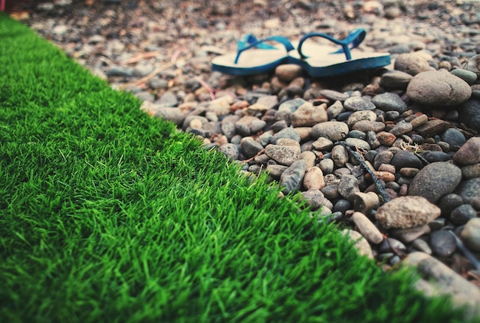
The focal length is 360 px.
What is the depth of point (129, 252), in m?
0.403
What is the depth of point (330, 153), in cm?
54.2
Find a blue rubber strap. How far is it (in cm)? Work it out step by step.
Pixel: (343, 43)
Edge pixels: (298, 45), (364, 38)
Size in pixels = √((364 − 298)² + (45 − 38)²) = 66 px
Real size ≈ 13.5 cm
Distance = focal length × real size ÷ size in pixels = 360 × 13.5 ÷ 66 = 73.6 cm
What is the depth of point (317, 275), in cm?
37.7
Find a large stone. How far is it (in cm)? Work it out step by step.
Pixel: (406, 212)
Edge pixels: (375, 216), (439, 209)
Size in pixels = √((439 − 375)² + (216 − 209)²) = 64 px
Real size ≈ 7.7 cm
Distance = focal length × real size ÷ size in pixels = 360 × 7.7 ÷ 64 = 43.3 cm
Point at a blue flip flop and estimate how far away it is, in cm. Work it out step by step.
Pixel: (336, 58)
Edge pixels: (289, 56), (389, 56)
Size in pixels = 389 − 289 = 100 px
Real size ≈ 20.0 cm
Distance = focal length × real size ÷ size in pixels = 360 × 20.0 ÷ 100 = 72.0 cm
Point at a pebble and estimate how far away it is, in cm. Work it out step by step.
Pixel: (438, 89)
Edge pixels: (407, 86), (471, 91)
Size in pixels = √((471 − 407)² + (91 − 86)²) = 64 px
Real size ≈ 9.4 cm
Distance = focal length × real size ÷ size in pixels = 360 × 9.4 ÷ 64 = 52.9 cm
